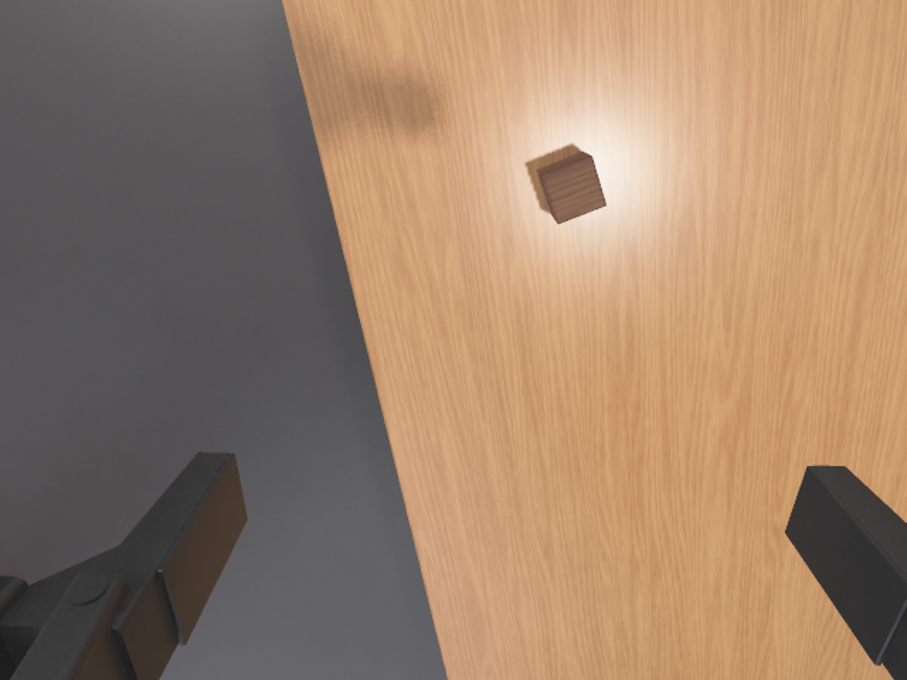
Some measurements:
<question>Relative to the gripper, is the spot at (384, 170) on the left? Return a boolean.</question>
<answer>True</answer>
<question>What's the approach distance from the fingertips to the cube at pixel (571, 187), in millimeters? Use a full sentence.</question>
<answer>Measured along the approach axis, the fingertips are short of the cube at pixel (571, 187) by 272 mm.</answer>
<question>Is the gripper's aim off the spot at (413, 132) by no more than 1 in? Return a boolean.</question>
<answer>False</answer>
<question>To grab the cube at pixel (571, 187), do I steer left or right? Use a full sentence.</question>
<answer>To grasp the cube at pixel (571, 187), the jaws have to slide right.</answer>
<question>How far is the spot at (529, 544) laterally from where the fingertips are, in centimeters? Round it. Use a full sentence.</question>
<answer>The lateral offset of the spot at (529, 544) from the gripper fingertips is 5 cm right.</answer>
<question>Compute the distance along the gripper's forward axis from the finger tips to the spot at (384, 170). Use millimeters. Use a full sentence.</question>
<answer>In the pointing direction, the distance still to close between the jaws and the spot at (384, 170) is 302 mm.</answer>
